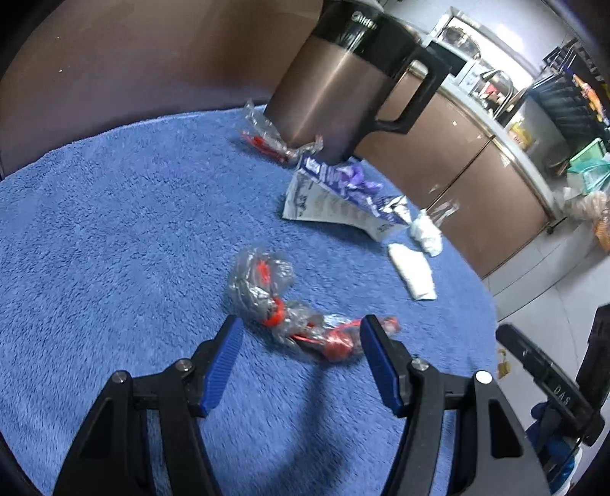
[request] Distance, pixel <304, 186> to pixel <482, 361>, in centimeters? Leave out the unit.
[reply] 31.6
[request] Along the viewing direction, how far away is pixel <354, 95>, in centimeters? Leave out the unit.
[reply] 23.4
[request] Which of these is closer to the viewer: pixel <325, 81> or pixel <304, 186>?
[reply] pixel <304, 186>
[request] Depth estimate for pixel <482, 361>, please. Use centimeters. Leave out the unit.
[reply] 22.3
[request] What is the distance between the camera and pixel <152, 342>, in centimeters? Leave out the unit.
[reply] 10.8
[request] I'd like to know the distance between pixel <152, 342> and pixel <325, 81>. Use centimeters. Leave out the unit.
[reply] 30.6
